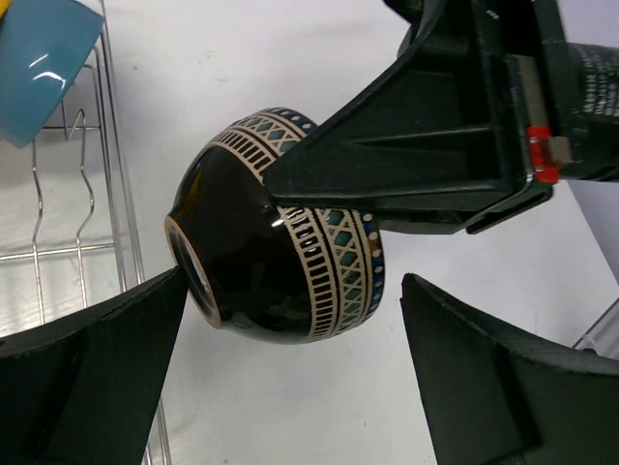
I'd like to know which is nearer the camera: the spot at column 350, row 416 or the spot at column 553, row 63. the spot at column 553, row 63
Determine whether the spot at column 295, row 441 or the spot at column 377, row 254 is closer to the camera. the spot at column 377, row 254
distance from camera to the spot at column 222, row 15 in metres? 0.446 meters
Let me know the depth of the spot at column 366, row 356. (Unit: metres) 0.424 meters
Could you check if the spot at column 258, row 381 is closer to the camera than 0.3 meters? no
